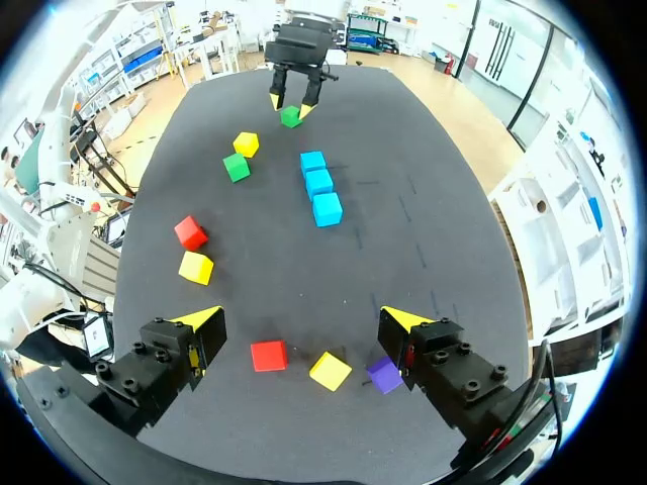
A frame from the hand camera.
the blue cube at (327, 206) breadth - 1.3 inches
foreground pick, the purple cube at (382, 373) vs the blue cube at (327, 206) - the purple cube
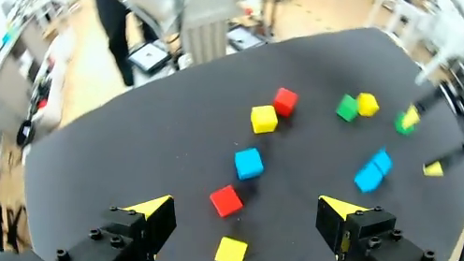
the yellow cube at (264, 120) breadth - 1.5 inches
foreground pick, the red cube at (224, 199) vs the green cube at (347, 110) - the red cube
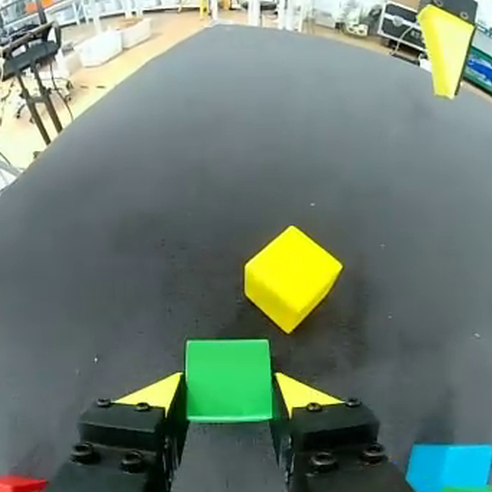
the green cube at (228, 371) breadth - 1.2 inches
